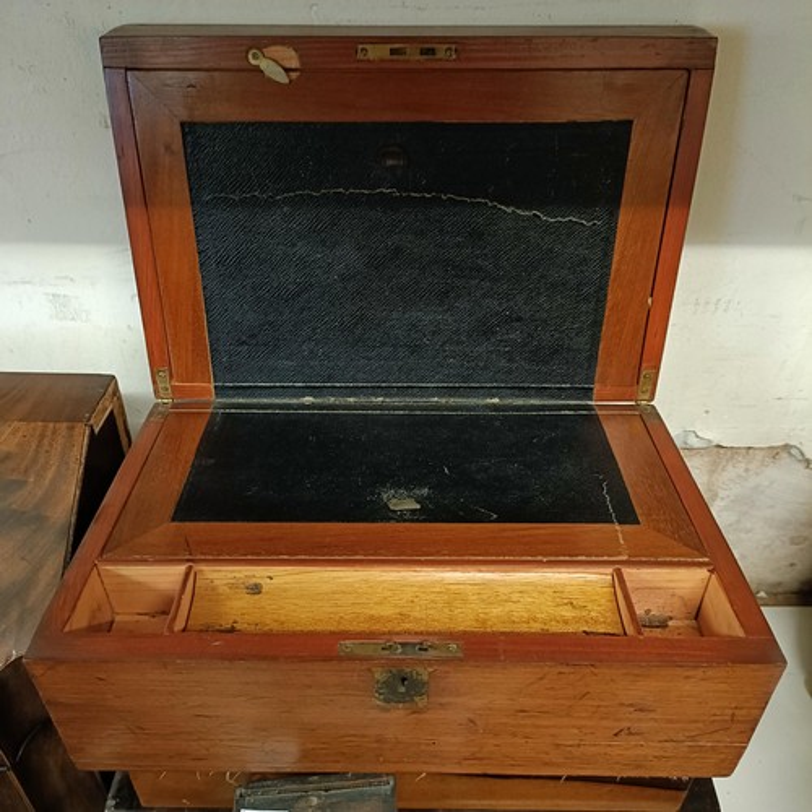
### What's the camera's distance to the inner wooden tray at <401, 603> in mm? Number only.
709

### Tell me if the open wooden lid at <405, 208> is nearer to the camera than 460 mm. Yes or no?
no

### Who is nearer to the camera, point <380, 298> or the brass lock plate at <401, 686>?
brass lock plate at <401, 686>

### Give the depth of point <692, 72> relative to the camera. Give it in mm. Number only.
728

